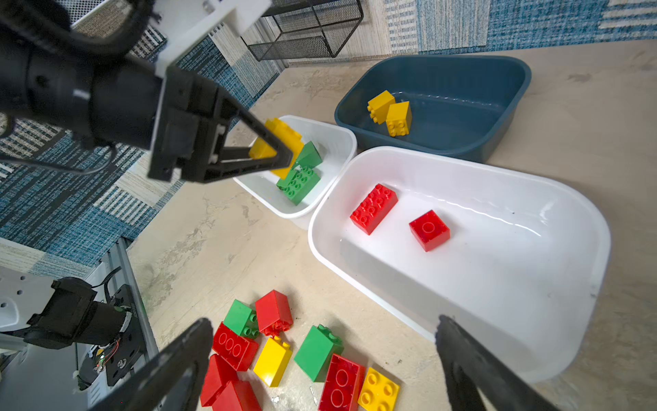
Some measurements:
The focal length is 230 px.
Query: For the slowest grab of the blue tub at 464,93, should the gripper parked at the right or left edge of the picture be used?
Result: left
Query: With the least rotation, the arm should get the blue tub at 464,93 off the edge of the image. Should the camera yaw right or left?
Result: left
